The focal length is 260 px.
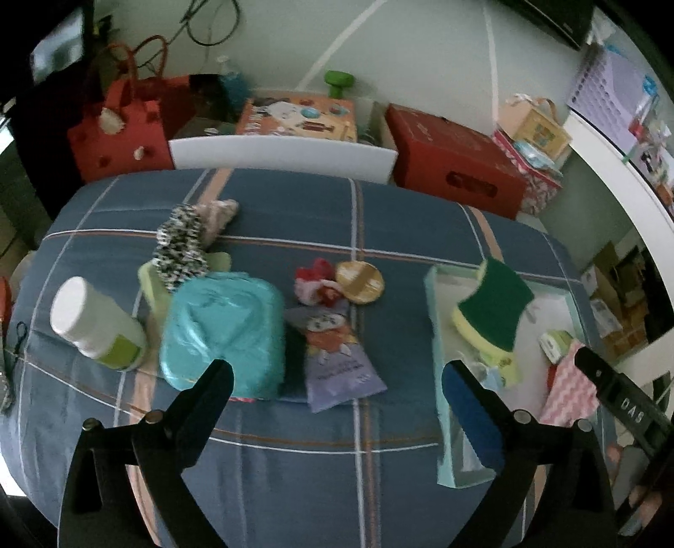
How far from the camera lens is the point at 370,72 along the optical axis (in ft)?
1.580

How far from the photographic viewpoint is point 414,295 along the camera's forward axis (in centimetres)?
28.5

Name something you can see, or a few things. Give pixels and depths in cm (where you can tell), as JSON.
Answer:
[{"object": "green label", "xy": [125, 353], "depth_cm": 17.0}, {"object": "white board", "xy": [286, 156], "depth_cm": 38.4}, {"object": "red bag", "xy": [118, 130]}, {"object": "tray", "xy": [434, 320], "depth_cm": 25.0}, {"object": "black-and-white scrunchie", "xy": [181, 248], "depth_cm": 23.1}, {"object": "teal pouch", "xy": [223, 329], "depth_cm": 14.6}]

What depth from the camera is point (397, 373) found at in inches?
9.26

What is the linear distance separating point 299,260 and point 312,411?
16.1cm

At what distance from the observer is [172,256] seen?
0.225 metres

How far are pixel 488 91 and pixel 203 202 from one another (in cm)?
77.3

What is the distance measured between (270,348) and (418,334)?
16.8 centimetres

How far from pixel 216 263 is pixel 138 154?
13.71 inches

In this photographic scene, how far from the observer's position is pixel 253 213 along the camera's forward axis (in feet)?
1.021

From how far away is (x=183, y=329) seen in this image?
0.467 feet

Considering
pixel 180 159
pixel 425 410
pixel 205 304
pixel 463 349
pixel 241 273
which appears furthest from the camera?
pixel 180 159

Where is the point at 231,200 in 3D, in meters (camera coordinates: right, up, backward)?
(-0.132, 0.114, -0.298)

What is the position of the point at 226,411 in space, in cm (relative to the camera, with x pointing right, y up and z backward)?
(-9.5, -10.5, -19.3)

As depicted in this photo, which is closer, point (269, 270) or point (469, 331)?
point (469, 331)

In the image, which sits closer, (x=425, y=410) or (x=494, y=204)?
(x=425, y=410)

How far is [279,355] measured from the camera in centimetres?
15.3

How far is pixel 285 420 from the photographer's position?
0.653ft
